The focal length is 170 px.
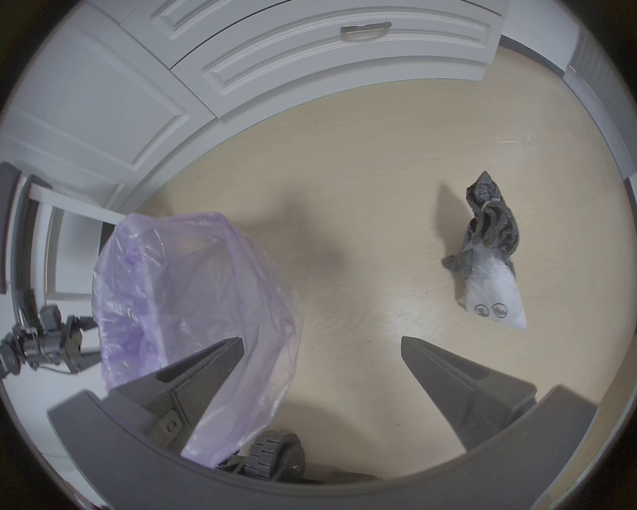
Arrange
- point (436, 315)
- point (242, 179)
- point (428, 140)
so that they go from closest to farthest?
point (436, 315)
point (428, 140)
point (242, 179)

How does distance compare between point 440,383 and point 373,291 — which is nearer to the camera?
point 440,383

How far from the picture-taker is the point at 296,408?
0.269 meters

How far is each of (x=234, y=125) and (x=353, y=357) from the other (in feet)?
2.030

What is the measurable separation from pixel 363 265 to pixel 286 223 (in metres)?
0.166

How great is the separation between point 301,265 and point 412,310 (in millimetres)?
206

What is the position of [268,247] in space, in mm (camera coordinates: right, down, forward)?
(-98, -15, 332)

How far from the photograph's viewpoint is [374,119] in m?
0.310

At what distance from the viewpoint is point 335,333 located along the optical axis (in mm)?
279

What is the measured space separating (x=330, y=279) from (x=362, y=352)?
0.136 m

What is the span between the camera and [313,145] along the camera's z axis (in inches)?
13.27

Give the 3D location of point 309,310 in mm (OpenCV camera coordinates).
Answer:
(-16, 98, 297)

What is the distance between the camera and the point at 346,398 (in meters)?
0.252

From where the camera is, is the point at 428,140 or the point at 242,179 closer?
the point at 428,140

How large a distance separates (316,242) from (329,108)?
13.44 inches

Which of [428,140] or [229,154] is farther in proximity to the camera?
[229,154]

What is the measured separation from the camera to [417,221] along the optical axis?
268 mm

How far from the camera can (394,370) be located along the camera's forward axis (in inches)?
9.51

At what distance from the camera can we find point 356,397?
248 millimetres

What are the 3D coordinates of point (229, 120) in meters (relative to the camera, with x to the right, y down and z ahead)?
(-0.238, -0.361, 0.356)

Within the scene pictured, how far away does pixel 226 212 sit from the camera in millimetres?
373

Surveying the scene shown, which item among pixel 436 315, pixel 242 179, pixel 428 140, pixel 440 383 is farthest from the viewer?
pixel 242 179

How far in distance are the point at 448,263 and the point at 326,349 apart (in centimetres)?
25.2
